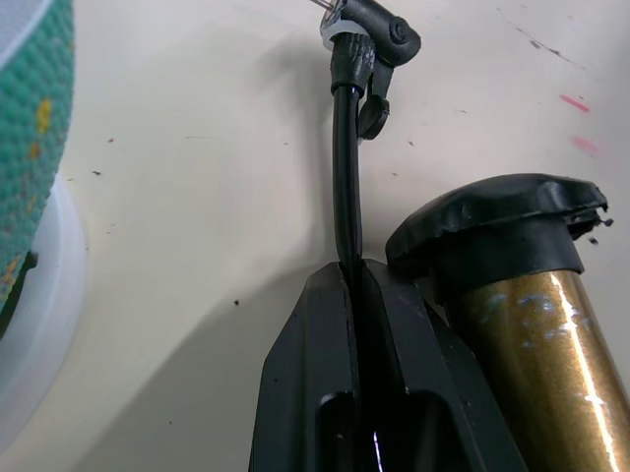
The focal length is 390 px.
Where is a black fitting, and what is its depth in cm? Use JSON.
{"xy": [352, 51], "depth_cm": 11.1}
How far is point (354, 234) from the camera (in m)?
0.095
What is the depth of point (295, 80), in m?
0.131
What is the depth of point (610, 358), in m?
0.071
